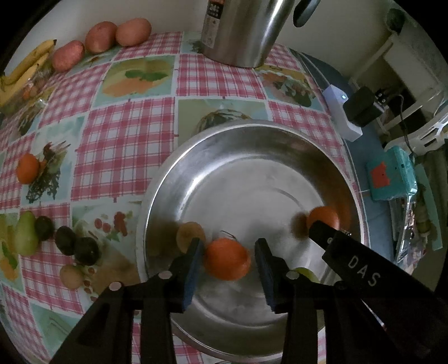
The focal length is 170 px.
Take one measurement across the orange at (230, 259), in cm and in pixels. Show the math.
Real size ≈ 3.3 cm
Edges: (204, 254), (250, 264)
Size in pixels = √((250 - 204)² + (264 - 254)²) = 47 px
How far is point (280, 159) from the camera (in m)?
0.183
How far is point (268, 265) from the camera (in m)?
0.086
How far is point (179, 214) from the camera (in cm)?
14.6
